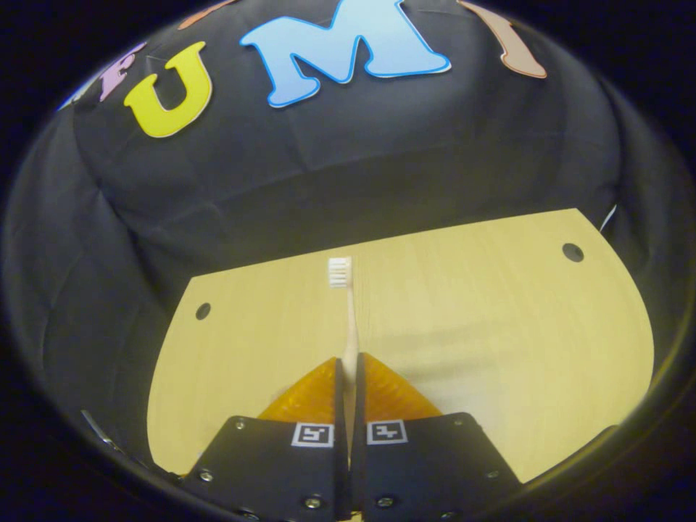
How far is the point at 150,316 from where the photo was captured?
30.92 inches

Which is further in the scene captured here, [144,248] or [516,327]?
[144,248]

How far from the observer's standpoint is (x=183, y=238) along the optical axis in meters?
0.67

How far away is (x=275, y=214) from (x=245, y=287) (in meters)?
0.22

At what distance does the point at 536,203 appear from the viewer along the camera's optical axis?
45.8cm

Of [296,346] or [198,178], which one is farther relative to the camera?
[198,178]

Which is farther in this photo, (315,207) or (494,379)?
(315,207)

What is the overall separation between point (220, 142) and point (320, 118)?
0.808 ft

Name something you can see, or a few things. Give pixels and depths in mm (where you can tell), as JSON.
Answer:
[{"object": "desktop", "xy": [499, 326], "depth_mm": 297}, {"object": "toothbrush", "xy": [352, 341]}]

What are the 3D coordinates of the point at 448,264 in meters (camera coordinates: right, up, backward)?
(0.188, -0.003, -0.421)

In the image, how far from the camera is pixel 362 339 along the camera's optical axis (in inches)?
13.78

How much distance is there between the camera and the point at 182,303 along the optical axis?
0.53 m

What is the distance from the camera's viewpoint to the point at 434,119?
1.153ft

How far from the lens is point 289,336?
0.38m

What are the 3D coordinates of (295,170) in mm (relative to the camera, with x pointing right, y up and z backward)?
(-110, 225, -474)

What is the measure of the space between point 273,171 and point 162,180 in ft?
1.25

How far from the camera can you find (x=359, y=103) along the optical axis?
0.35 m

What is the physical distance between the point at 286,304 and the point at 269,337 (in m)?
0.08
